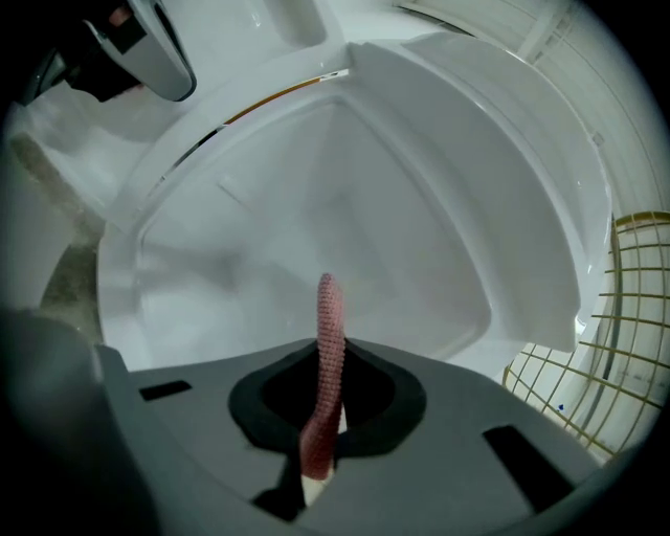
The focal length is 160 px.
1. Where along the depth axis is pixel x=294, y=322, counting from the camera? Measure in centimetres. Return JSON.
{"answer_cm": 24.4}
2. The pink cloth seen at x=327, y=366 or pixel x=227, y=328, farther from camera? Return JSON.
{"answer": "pixel x=227, y=328"}
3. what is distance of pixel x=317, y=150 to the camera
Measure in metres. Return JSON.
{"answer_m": 0.160}
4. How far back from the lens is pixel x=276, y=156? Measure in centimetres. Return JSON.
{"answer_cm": 14.7}
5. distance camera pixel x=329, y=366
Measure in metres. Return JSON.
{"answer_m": 0.082}
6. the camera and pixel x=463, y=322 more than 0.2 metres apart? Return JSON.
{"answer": false}
